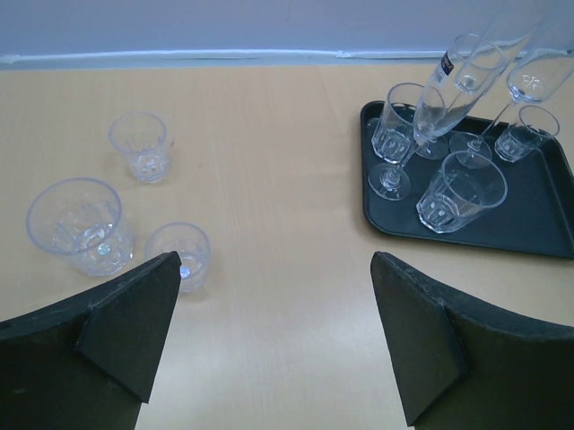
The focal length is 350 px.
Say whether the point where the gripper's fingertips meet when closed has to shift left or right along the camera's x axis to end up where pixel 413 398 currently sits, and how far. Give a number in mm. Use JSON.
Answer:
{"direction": "right", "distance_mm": 43}

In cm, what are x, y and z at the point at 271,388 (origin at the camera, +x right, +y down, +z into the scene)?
(-1.9, 17.6, 36.4)

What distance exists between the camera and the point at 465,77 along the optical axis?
0.330 meters

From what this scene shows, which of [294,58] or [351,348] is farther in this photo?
[294,58]

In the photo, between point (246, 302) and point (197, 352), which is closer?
point (197, 352)

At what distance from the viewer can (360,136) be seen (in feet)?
1.715

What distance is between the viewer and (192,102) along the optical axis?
532mm

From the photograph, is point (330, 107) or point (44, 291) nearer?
point (44, 291)

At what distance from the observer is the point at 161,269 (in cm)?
12.9

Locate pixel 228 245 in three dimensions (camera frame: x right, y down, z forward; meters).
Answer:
(-0.075, 0.032, 0.432)

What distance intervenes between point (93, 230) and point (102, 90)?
236 millimetres

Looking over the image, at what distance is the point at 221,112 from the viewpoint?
0.531m

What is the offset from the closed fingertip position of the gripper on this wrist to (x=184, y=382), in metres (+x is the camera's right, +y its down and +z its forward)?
(-0.101, 0.150, 0.206)

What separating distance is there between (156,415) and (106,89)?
451 millimetres

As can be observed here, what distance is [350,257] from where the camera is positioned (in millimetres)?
448

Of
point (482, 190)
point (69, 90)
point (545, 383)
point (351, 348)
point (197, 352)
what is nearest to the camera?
point (545, 383)

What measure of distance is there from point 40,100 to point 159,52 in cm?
19.4

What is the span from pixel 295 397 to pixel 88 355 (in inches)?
12.78

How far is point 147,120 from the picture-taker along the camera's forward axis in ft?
1.431

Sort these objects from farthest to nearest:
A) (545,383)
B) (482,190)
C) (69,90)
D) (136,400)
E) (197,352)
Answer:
(69,90)
(482,190)
(197,352)
(136,400)
(545,383)

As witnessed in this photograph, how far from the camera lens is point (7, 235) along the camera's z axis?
1.313 ft

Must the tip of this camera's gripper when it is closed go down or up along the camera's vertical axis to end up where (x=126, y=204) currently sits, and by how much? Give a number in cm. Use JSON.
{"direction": "up", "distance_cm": 3.6}

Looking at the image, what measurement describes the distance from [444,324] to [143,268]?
9.6 centimetres

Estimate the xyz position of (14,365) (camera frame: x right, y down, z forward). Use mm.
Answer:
(-48, 26, 61)

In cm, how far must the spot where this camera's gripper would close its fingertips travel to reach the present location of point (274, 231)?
30.1

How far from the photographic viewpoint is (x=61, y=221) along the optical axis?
0.378 metres

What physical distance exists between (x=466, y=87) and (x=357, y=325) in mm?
278
